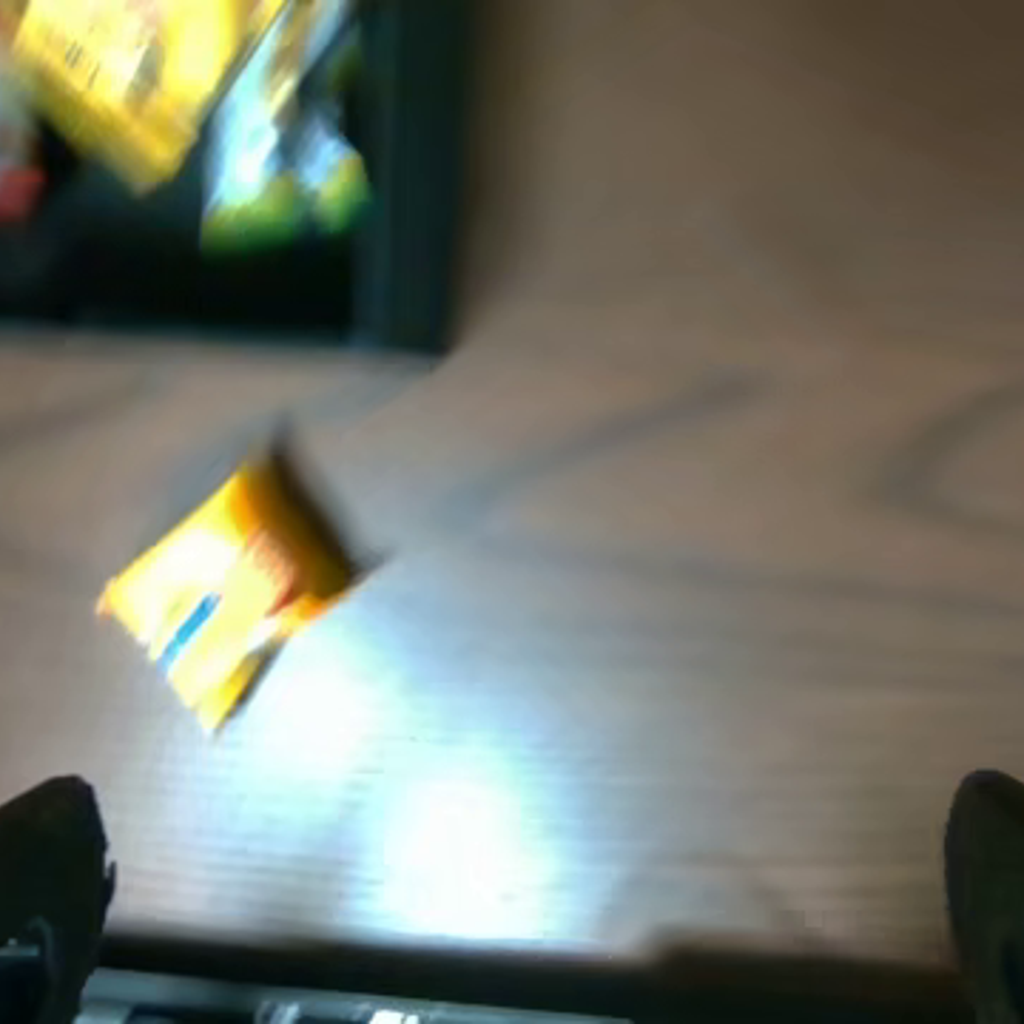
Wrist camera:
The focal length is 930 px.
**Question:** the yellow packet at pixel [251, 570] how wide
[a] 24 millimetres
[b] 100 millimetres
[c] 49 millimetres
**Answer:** [c]

